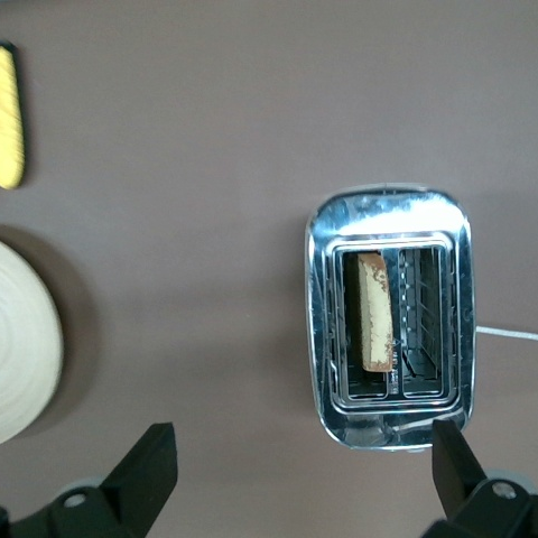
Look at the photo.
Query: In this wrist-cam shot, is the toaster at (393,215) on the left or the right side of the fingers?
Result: Relative to the gripper, the toaster is on the right.
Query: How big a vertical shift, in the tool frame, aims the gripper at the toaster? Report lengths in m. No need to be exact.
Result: Measured in the wrist cam image, the toaster's vertical distance from the end effector's aim line is 0.08 meters up.
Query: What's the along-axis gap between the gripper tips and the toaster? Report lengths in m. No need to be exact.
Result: Along the gripper's pointing direction, the toaster lies ahead of the fingertips by 0.24 meters.
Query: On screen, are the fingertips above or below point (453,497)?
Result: In the picture, the fingertips are above point (453,497).
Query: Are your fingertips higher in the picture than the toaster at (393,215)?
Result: No.
